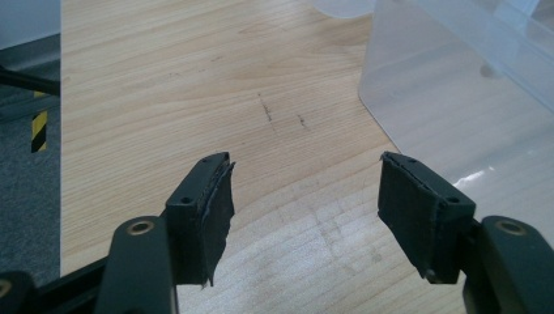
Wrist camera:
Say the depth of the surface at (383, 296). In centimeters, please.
14.4 cm

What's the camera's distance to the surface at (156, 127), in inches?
8.3 in

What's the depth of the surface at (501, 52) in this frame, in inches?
3.9 in

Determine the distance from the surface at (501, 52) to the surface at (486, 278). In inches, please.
3.1 in

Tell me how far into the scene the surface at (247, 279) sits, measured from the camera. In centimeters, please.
15.3 cm

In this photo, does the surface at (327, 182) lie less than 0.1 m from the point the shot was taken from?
no

